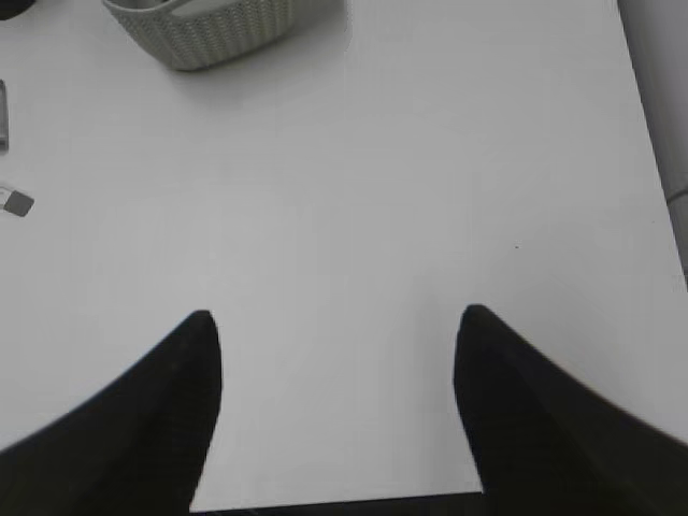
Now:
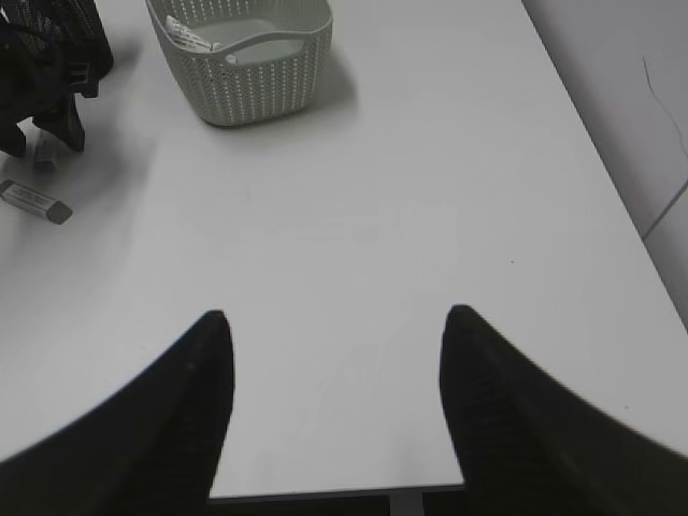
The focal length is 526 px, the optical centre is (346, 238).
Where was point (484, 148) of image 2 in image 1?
[498, 86]
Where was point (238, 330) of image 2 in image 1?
[225, 339]
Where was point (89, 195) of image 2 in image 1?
[48, 175]
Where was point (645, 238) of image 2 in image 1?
[673, 200]
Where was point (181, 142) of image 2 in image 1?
[140, 95]
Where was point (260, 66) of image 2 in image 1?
[216, 12]
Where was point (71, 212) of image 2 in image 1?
[32, 201]
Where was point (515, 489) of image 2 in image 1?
on the gripper
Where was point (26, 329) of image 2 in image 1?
[13, 345]
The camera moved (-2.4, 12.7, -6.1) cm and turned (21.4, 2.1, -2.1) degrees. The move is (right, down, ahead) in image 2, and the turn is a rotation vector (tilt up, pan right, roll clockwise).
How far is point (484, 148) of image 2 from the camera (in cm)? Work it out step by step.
In image 1: (498, 86)
Lens distortion: small
Without the rotation = (498, 86) rotated by (-21.4, -2.1, 2.1) degrees = (474, 292)
Disparity in y = 292 - 148 = 144 px
Pixels from centre = 292 - 238 = 54 px
Depth = (focal length * move down - pixels from centre * move ahead) / disparity = (526 * 12.7 - 54 * (-6.1)) / 144 = (6680.2 - (-329.4)) / 144 = 7009.6 / 144 = 48.7 cm
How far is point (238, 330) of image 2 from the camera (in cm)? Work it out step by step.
In image 1: (225, 339)
Lens distortion: small
Without the rotation = (225, 339) rotated by (-21.4, -2.1, 2.1) degrees = (175, 566)
Disparity in y = 566 - 330 = 236 px
Pixels from centre = 566 - 238 = 328 px
Depth = (focal length * move down - pixels from centre * move ahead) / disparity = (526 * 12.7 - 328 * (-6.1)) / 236 = (6680.2 - (-2000.8)) / 236 = 8681 / 236 = 36.8 cm
